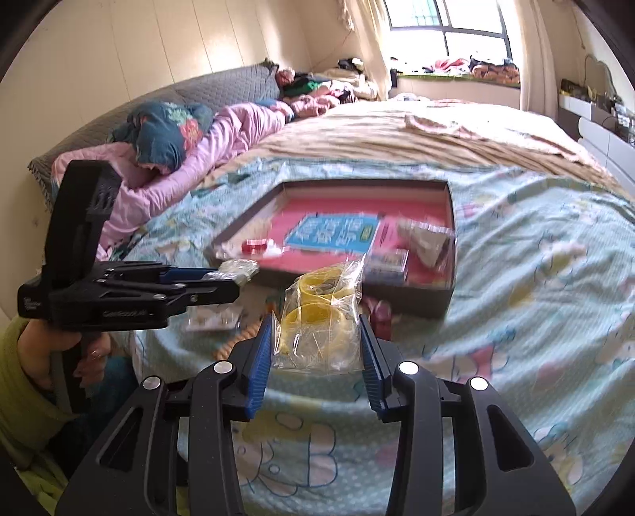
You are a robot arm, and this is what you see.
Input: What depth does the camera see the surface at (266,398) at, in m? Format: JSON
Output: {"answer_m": 0.163}
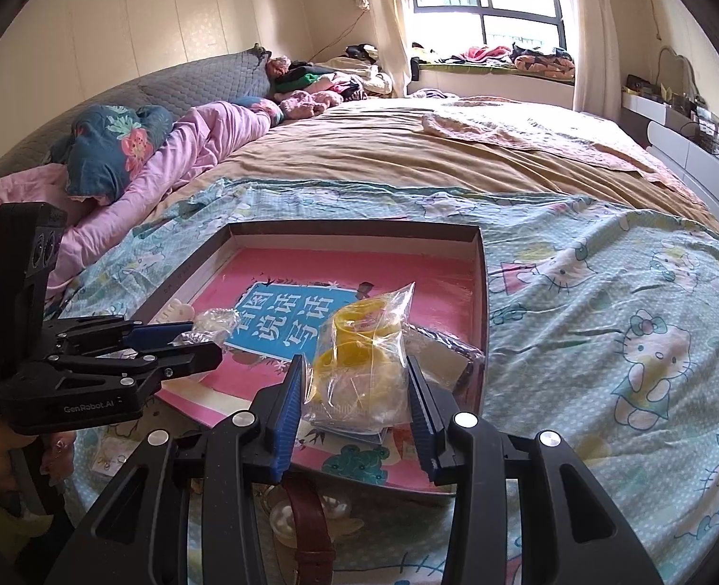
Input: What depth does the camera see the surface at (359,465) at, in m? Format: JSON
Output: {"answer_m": 0.148}
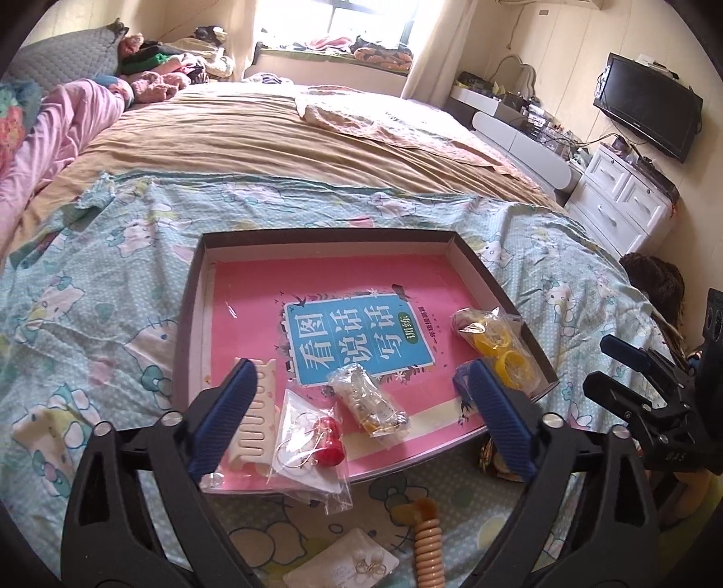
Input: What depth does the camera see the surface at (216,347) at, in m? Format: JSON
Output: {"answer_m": 0.202}
